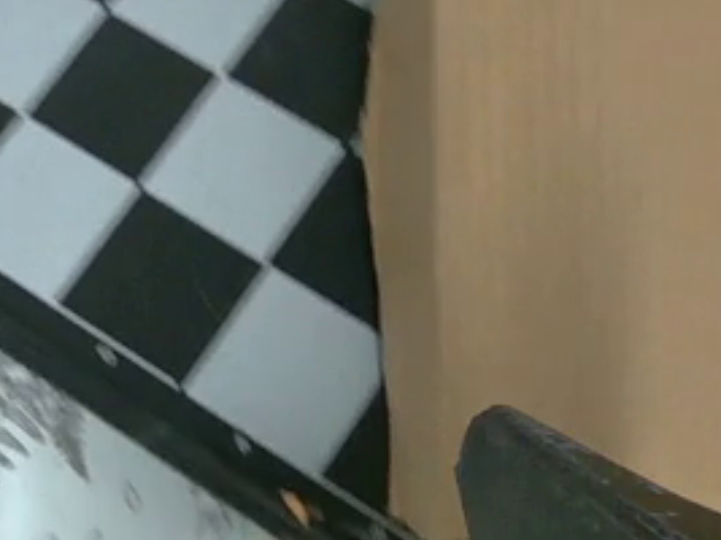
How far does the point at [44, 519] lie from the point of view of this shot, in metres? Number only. 0.270
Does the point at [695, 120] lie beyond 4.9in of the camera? yes
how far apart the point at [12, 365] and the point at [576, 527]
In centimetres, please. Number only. 19.6
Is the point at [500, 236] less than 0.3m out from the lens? yes
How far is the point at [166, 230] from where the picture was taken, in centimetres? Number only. 27.6
